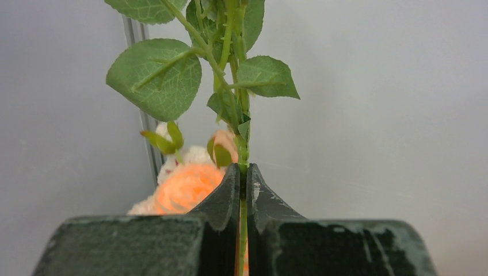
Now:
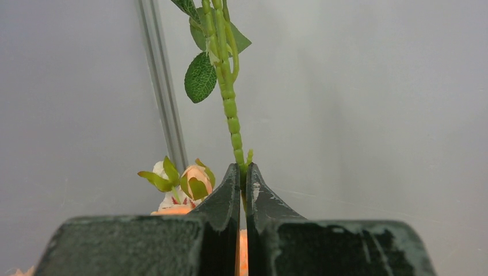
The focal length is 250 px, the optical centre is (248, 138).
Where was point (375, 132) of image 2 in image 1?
[359, 107]
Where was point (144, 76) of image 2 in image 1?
[116, 25]
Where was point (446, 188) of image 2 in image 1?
[414, 163]
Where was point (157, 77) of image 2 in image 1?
[131, 28]
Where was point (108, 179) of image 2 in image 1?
[73, 141]
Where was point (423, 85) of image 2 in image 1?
[410, 63]
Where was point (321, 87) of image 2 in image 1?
[312, 56]
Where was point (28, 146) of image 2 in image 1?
out of view
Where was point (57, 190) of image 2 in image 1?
[10, 150]
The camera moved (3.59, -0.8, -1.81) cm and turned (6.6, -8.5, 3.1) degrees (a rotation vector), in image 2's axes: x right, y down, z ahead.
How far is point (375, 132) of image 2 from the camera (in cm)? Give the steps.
Match in image 1: (359, 107)
Lens distortion: small
Without the rotation = (359, 107) rotated by (-6.6, 8.5, -3.1) degrees = (404, 127)
Parallax in x = 404 - 375 = 29 px
Pixels from centre = 404 - 248 = 156 px
Depth = (focal length * move right - pixels from centre * move ahead) / parallax = (250 * 3.59 - 156 * (-1.81)) / 29 = (897.5 - (-282.36)) / 29 = 1179.86 / 29 = 40.7 cm
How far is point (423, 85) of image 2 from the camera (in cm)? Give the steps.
Match in image 1: (410, 63)
Lens distortion: small
Without the rotation = (410, 63) rotated by (-6.6, 8.5, -3.1) degrees = (458, 76)
Parallax in x = 458 - 423 = 35 px
Pixels from centre = 458 - 248 = 210 px
Depth = (focal length * move right - pixels from centre * move ahead) / parallax = (250 * 3.59 - 210 * (-1.81)) / 35 = (897.5 - (-380.1)) / 35 = 1277.6 / 35 = 36.5 cm
